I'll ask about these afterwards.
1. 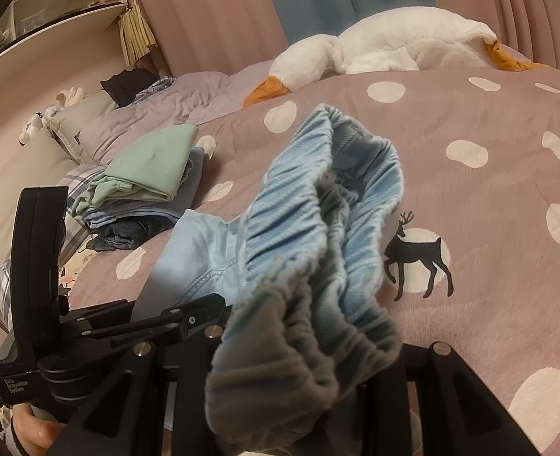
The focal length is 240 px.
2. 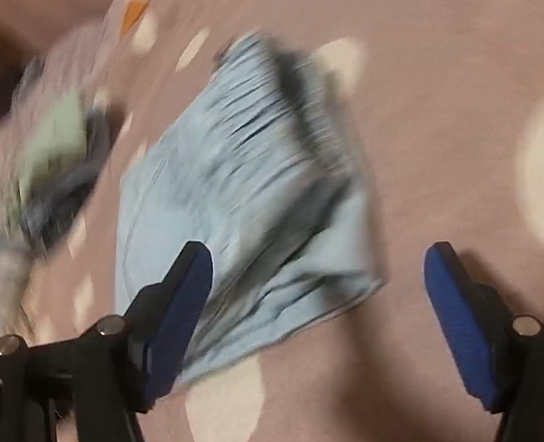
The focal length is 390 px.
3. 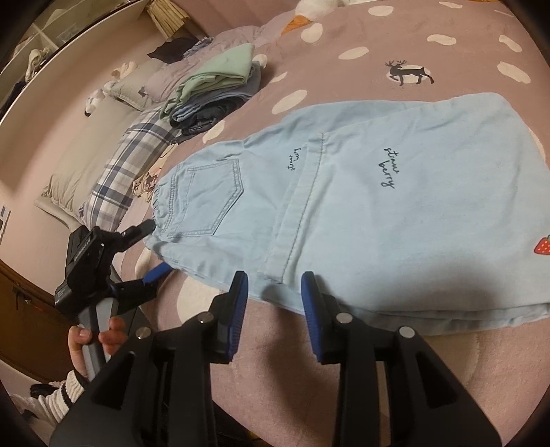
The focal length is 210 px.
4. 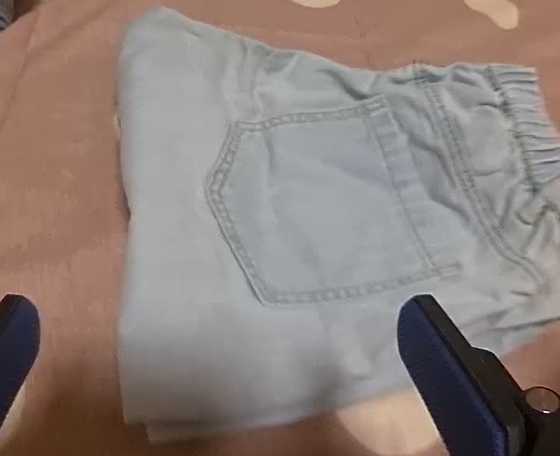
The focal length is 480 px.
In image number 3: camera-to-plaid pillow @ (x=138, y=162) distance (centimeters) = 59
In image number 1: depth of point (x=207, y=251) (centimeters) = 21
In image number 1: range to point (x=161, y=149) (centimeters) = 33
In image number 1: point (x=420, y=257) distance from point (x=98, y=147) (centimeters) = 95
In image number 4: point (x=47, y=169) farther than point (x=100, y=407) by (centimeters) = 5
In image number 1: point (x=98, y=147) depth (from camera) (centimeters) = 64
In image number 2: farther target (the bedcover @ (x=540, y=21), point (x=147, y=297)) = bedcover @ (x=540, y=21)
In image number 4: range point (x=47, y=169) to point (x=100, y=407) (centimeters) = 12
